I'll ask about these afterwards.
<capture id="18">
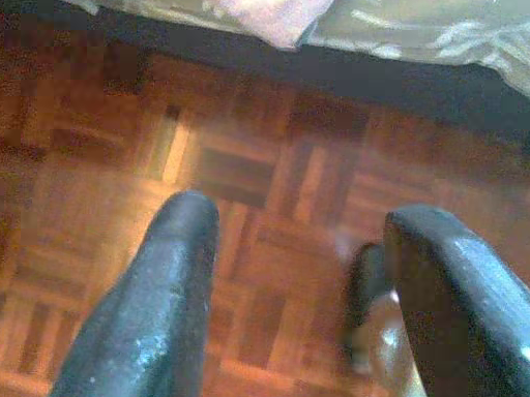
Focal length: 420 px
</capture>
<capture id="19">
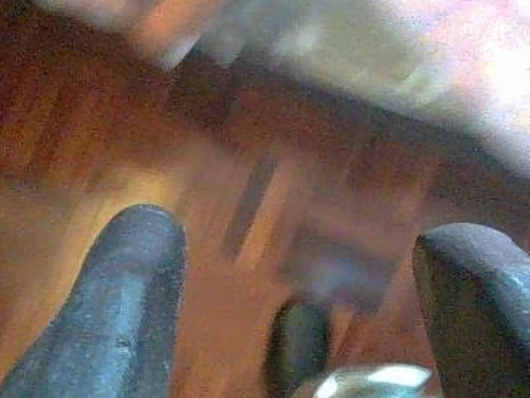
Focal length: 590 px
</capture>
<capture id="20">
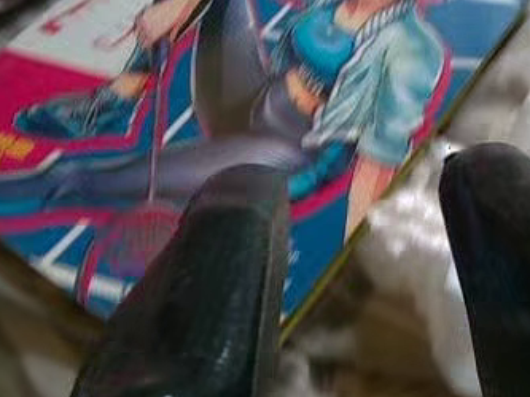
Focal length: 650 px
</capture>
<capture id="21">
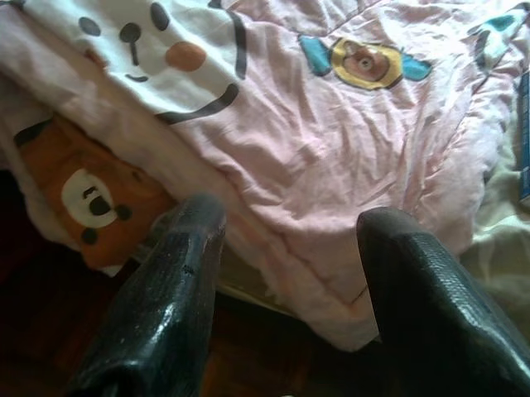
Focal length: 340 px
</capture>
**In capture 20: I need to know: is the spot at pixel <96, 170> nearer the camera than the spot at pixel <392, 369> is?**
No

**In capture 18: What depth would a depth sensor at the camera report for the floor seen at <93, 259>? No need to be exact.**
706mm

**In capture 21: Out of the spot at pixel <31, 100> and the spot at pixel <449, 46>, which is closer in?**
The spot at pixel <31, 100>

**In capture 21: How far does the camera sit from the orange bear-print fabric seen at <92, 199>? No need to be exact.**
300mm

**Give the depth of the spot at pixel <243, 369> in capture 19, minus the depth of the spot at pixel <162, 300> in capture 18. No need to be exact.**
629mm

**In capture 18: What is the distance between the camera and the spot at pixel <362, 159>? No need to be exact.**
681mm

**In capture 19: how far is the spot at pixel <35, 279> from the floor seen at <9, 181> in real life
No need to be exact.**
124mm

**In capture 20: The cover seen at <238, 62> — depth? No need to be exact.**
235mm

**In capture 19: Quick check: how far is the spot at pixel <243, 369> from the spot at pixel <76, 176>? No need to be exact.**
309mm

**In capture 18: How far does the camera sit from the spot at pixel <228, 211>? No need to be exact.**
693mm

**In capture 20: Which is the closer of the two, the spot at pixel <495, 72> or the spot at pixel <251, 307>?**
The spot at pixel <251, 307>

